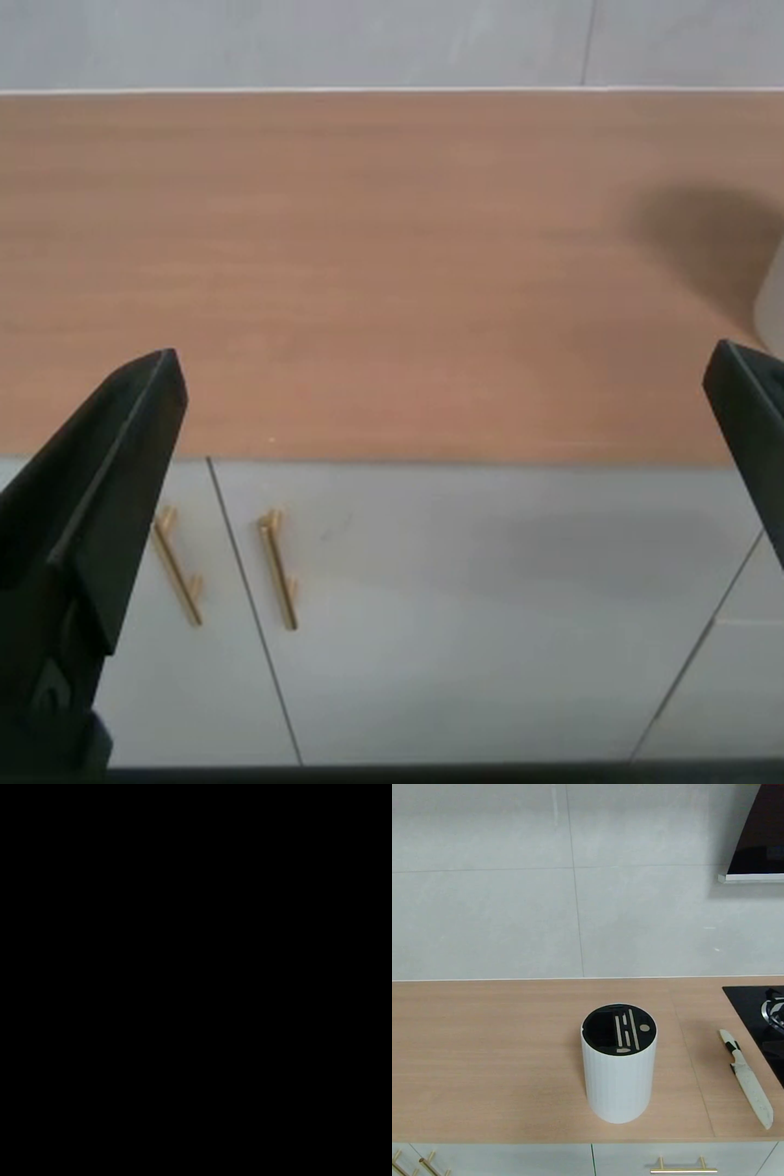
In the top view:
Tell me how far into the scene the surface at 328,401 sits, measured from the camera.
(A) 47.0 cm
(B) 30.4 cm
(A)
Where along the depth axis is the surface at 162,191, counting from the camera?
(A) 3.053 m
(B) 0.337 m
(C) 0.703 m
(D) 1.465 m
(C)
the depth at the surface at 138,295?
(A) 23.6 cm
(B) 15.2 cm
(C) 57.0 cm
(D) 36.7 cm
(C)
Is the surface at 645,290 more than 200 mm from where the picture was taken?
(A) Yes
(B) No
(A)
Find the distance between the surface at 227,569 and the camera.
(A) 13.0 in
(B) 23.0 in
(B)
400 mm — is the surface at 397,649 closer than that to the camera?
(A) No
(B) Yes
(A)
